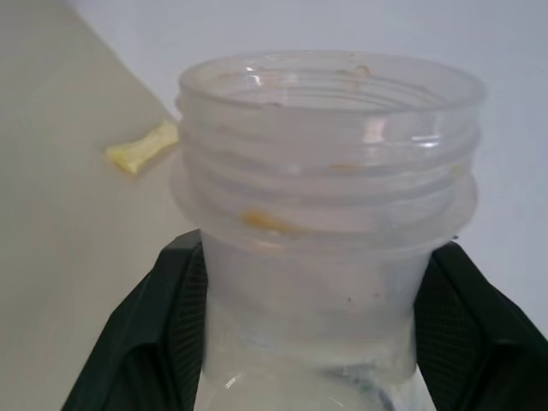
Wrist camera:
Tell me the distance from the viewpoint to the spot at pixel (204, 320).
[1] 5 in [2] 3 in
[2]
What is the Euclidean distance between the spot at pixel (432, 377) and the spot at pixel (163, 289)? No need to be exact.
2 in.
Kindly provide the distance between the spot at pixel (462, 273) and the spot at pixel (201, 317).
[1] 2 in [2] 4 in
[1]
Report the depth value at the spot at pixel (201, 317).
[1] 2 in [2] 3 in
[2]
What depth does the camera see the spot at pixel (432, 377) at?
[1] 2 in [2] 3 in
[2]
Tell me the distance between the camera and the spot at pixel (462, 273).
[1] 3 in [2] 5 in
[1]
Guess how far the spot at pixel (145, 283) is from the lens.
[1] 1 in [2] 3 in
[2]
